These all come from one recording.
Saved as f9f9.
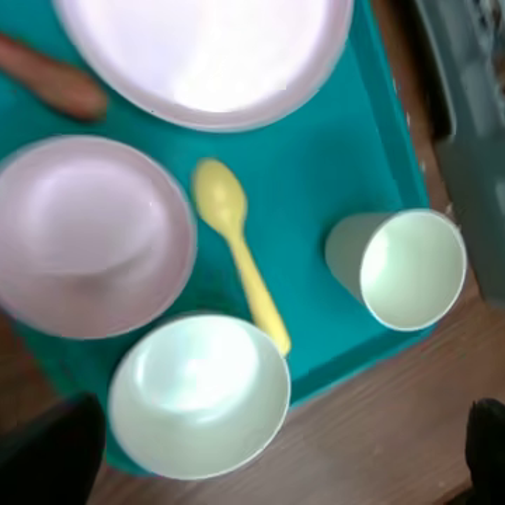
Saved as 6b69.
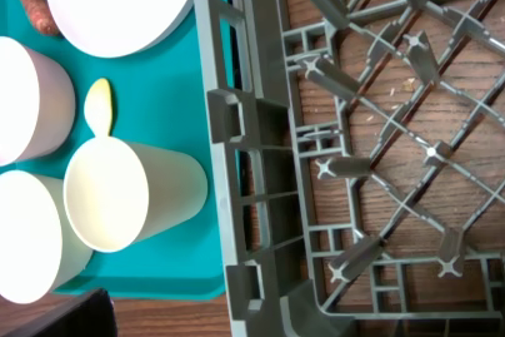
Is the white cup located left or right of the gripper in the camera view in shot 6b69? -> left
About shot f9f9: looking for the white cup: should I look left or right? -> right
